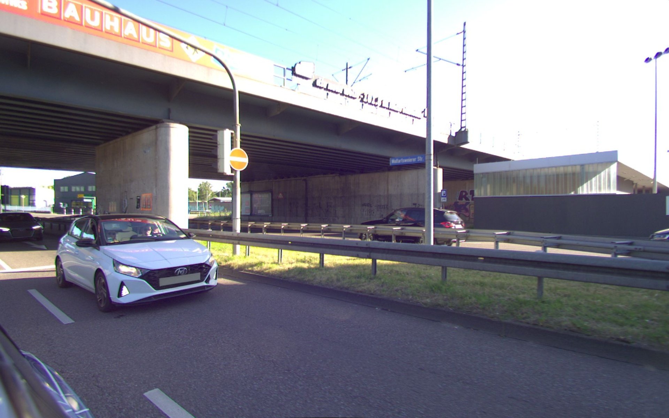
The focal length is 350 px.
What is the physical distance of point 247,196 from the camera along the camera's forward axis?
4235cm

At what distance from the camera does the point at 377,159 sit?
83.2ft

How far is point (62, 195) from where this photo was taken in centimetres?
7484

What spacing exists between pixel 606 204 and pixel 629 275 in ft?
70.4

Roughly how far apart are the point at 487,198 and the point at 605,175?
6740 mm

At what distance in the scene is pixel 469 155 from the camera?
32.4 m

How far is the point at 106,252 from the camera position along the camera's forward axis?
5.63 metres

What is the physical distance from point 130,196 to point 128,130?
3.09 m

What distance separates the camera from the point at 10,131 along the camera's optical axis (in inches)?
649

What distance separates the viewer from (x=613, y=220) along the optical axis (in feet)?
66.7

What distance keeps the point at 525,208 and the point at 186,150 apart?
69.7 feet

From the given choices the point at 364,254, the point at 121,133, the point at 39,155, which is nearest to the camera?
the point at 364,254

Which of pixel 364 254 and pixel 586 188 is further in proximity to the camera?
pixel 586 188

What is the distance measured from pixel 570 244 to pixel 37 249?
17.9m

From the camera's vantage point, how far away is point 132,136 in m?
15.7

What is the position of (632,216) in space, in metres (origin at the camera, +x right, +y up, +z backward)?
(17.24, -0.48, -19.78)

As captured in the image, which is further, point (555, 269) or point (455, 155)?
point (455, 155)

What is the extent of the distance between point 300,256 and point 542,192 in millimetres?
20522

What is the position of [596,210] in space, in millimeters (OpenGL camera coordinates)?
(16034, -172, -20884)

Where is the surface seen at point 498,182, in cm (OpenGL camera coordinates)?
(1198, 178, -2465)

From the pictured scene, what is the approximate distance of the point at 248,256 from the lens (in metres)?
8.92

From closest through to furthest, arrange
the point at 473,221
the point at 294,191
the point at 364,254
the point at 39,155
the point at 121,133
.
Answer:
the point at 364,254 → the point at 473,221 → the point at 121,133 → the point at 39,155 → the point at 294,191
